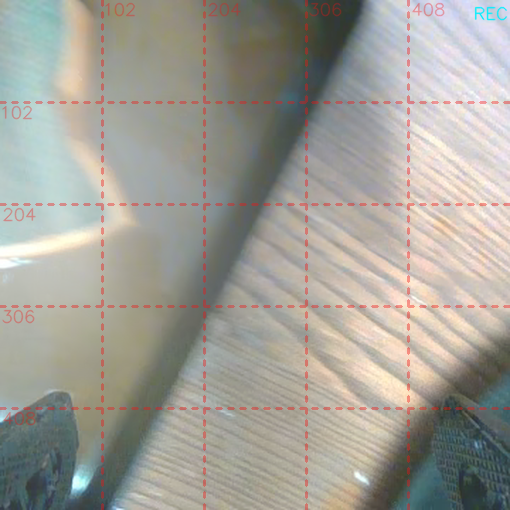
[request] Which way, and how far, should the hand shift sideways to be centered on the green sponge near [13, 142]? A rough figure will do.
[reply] left: 3 inches
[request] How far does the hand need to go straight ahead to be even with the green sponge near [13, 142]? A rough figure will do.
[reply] 4 inches
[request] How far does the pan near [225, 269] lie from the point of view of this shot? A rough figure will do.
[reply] 8 inches
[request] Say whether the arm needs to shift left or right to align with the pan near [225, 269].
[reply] left
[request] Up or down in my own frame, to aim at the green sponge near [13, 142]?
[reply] up
